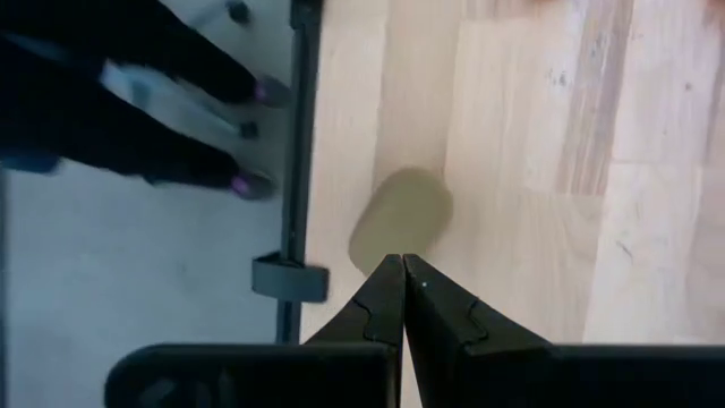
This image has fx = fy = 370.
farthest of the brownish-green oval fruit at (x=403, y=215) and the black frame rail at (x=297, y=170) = black frame rail
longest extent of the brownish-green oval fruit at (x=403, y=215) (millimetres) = 71
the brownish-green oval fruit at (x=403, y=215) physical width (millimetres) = 43
